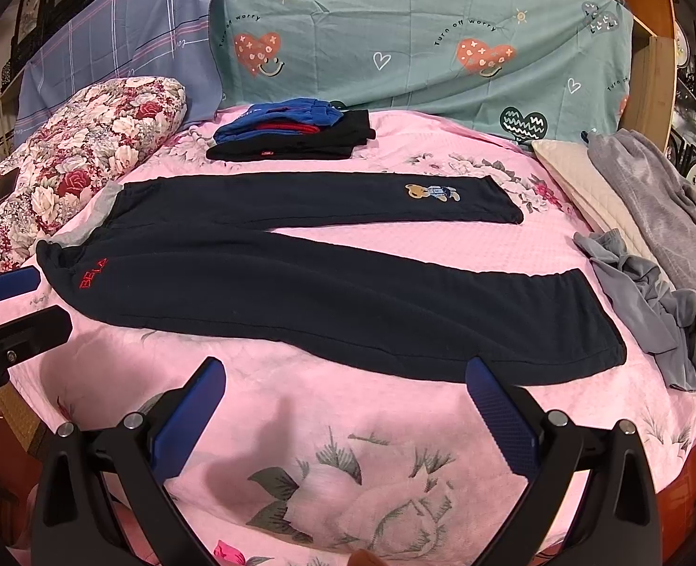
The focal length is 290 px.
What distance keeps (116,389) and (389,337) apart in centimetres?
20.3

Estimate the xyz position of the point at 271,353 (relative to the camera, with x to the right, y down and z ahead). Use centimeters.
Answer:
(-5.3, 4.9, 19.1)

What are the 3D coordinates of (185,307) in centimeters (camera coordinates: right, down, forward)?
(-13.2, 2.0, 20.8)

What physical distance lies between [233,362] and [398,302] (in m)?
0.128

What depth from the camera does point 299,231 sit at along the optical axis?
0.325 metres

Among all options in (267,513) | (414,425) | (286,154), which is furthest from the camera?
(286,154)

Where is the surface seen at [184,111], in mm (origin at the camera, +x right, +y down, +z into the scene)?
(-454, -472, 601)

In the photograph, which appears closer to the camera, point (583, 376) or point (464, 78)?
point (583, 376)

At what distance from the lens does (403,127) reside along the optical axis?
58.9 cm

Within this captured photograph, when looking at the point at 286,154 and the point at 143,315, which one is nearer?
the point at 143,315

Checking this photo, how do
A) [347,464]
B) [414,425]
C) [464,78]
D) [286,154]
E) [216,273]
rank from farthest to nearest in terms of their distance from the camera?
[464,78] > [286,154] > [216,273] > [414,425] > [347,464]

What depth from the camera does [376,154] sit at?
50.6 centimetres

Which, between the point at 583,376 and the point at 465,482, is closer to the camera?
the point at 465,482

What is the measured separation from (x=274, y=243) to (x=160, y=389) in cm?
17.6

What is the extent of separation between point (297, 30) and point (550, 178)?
71.9 centimetres

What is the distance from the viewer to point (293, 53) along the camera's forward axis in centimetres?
56.3

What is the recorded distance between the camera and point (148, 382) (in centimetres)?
15.6

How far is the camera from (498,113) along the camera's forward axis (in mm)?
618

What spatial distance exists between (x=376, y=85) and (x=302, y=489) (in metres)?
0.774

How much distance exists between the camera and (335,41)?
0.532 meters

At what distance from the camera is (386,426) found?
0.151 metres

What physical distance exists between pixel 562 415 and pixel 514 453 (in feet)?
0.061

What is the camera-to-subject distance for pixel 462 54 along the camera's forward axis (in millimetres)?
501
